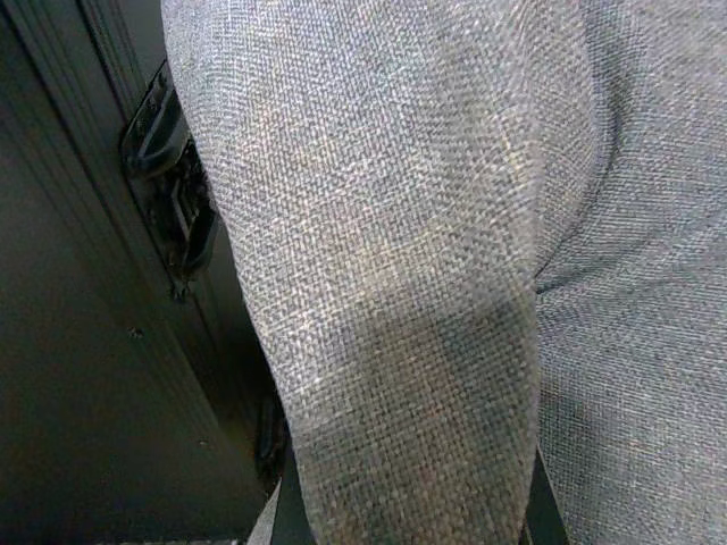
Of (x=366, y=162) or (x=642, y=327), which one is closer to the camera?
(x=366, y=162)

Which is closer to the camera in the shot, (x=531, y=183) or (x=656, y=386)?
(x=531, y=183)

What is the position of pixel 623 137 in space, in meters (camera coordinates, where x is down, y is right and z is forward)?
(-0.023, 0.043, 0.078)

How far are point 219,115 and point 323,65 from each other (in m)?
0.017

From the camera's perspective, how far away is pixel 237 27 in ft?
0.231

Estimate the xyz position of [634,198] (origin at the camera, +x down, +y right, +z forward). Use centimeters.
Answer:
(-1.3, 4.6, 8.0)

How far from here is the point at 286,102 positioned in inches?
2.62

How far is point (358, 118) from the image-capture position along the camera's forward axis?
0.064m

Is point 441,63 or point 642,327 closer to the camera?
point 441,63

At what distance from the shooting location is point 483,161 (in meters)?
0.061

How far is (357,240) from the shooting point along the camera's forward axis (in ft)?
0.203

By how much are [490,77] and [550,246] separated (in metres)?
0.031

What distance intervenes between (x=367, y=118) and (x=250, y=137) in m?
0.017

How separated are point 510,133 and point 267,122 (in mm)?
34

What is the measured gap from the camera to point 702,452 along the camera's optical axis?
8.2 cm

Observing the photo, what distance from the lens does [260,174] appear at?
6.6cm

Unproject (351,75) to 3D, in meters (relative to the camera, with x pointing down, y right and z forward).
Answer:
(-0.028, -0.002, 0.065)

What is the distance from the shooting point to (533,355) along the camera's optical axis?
2.41 inches

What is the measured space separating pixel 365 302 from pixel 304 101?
0.098 feet

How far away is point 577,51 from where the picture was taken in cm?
7.0

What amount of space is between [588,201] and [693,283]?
2.7cm
